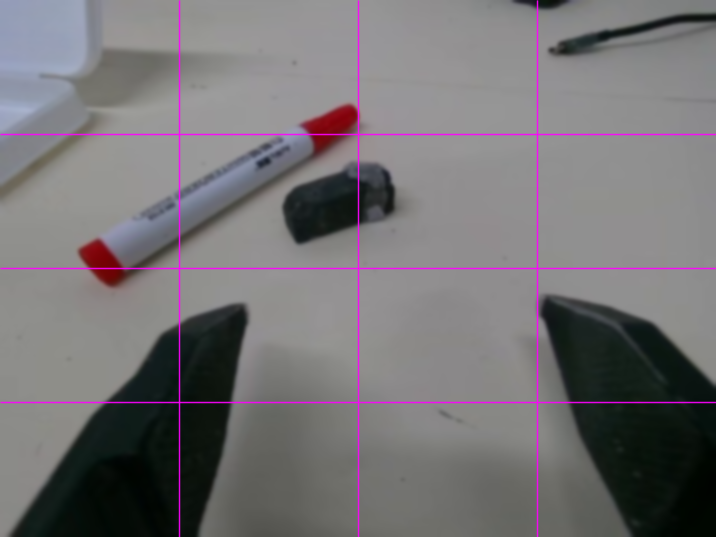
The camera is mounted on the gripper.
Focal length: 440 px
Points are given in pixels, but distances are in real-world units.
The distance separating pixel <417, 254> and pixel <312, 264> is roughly 3.5 centimetres.
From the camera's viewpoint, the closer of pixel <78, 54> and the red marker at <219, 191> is the red marker at <219, 191>.
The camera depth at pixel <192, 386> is 6.9 centimetres.
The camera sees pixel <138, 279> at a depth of 14.0 centimetres.
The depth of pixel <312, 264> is 14.3 centimetres.
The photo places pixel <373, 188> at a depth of 15.1 centimetres.
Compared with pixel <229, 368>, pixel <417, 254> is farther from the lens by 5.8 centimetres.
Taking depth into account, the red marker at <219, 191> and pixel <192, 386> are 10.0 centimetres apart.
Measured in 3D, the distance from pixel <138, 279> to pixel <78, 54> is 14.7 centimetres.
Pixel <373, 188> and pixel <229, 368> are 8.5 centimetres apart.
